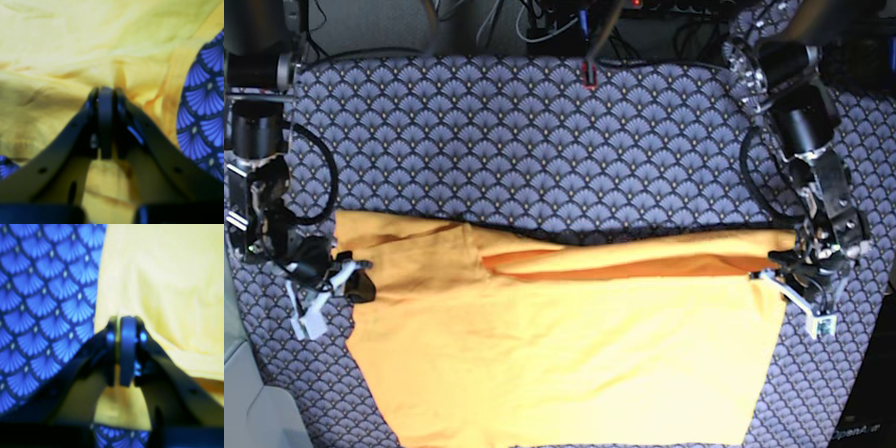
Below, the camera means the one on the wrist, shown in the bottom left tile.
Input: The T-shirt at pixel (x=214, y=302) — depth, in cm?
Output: The depth is 15.7 centimeters.
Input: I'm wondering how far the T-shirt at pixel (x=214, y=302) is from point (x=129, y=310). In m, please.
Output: Straight line: 0.083 meters.
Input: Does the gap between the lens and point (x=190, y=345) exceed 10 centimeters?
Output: Yes.
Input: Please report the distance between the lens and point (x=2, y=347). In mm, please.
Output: About 176 millimeters from the camera.
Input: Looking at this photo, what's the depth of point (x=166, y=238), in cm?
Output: The camera is 16.9 centimeters from point (x=166, y=238).
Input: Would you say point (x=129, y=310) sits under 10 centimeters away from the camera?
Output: No.
